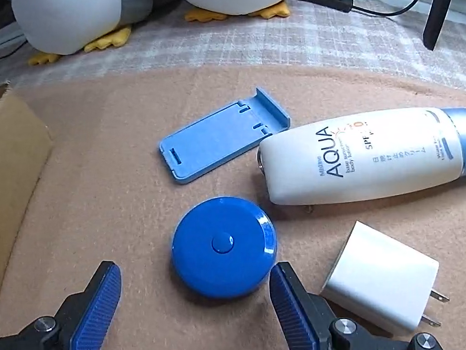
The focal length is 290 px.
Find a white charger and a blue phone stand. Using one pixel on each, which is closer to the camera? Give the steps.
White charger: pixel (381, 283), depth ≈ 9.7 cm
Blue phone stand: pixel (221, 136), depth ≈ 17.4 cm
Compare the depths: 9.7 < 17.4
Closer to the camera: white charger
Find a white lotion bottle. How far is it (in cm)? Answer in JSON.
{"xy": [373, 155], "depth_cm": 12.1}
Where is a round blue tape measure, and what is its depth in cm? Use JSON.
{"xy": [223, 245], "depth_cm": 13.2}
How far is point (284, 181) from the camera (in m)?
0.133
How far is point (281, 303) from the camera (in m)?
0.099
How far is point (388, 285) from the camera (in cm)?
9.5
